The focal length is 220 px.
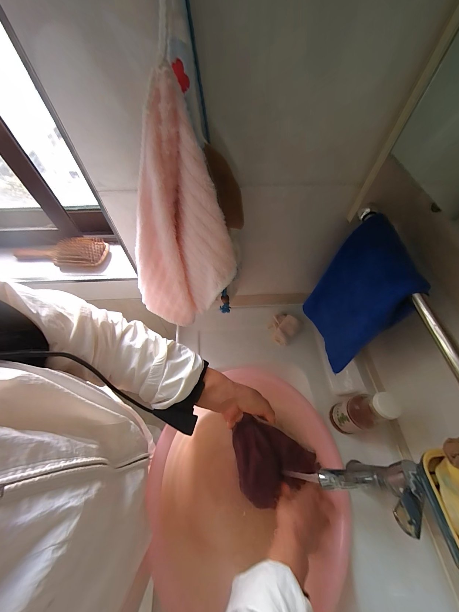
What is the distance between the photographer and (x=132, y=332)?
34.2 cm

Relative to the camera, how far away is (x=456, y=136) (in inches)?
17.56

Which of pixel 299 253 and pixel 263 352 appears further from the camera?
pixel 263 352

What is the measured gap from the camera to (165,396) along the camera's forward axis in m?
0.33

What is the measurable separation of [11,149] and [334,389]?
2.715ft

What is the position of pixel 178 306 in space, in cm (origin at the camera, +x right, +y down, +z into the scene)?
(-9.7, 0.2, 42.3)

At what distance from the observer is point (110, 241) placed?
0.58 meters

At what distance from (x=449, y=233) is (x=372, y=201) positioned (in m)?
0.12

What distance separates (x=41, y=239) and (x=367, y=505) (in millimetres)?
930

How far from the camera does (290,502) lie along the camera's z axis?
0.39 m

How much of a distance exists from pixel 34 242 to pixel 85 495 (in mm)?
630

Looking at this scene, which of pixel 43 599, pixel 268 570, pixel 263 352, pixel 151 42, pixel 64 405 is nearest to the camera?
pixel 43 599

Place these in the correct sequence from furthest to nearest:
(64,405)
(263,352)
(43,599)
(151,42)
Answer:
(263,352), (151,42), (64,405), (43,599)

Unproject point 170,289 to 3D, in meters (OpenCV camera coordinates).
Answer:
(-0.104, -0.029, 0.393)

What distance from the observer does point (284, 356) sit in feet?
2.03

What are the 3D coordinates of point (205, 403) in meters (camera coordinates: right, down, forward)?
(-0.039, 0.159, 0.359)

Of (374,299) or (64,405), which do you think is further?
(374,299)

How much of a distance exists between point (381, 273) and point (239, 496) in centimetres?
51.2

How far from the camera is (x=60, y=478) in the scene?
5.71 inches

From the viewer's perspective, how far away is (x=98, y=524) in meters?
0.16

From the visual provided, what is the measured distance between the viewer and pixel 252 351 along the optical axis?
63.8 cm

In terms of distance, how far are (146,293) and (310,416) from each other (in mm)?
441

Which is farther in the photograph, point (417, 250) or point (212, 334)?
point (212, 334)
